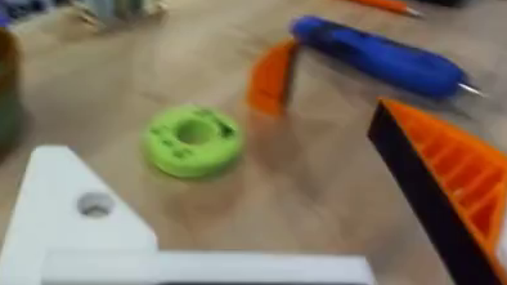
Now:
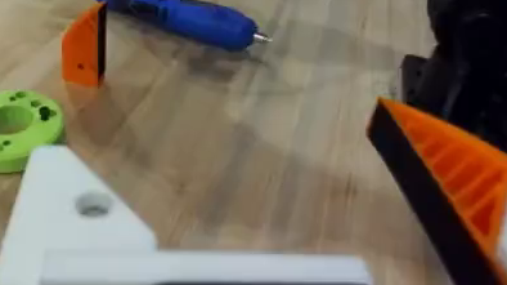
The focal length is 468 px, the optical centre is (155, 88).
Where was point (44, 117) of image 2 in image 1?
[224, 135]
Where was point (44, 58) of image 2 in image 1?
[232, 82]
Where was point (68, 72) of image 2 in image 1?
[253, 98]
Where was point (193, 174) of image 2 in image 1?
[364, 218]
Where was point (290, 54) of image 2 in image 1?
[505, 113]
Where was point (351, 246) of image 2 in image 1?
out of view
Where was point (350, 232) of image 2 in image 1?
out of view
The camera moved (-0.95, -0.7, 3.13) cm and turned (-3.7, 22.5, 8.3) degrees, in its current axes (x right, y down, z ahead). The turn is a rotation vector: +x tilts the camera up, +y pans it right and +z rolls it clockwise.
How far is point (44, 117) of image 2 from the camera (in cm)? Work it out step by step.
Match in image 1: (224, 135)
Lens distortion: small
Without the rotation = (224, 135) rotated by (3.7, -22.5, -8.3) degrees = (42, 108)
Parallax in y = 108 − 117 = -9 px, too small to triangulate
Depth by eye ≈ 39.7 cm
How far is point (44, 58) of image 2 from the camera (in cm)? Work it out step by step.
Match in image 1: (232, 82)
Lens distortion: small
Without the rotation = (232, 82) rotated by (3.7, -22.5, -8.3) degrees = (42, 53)
Parallax in y = 53 − 58 = -5 px, too small to triangulate
Depth by eye ≈ 50.6 cm
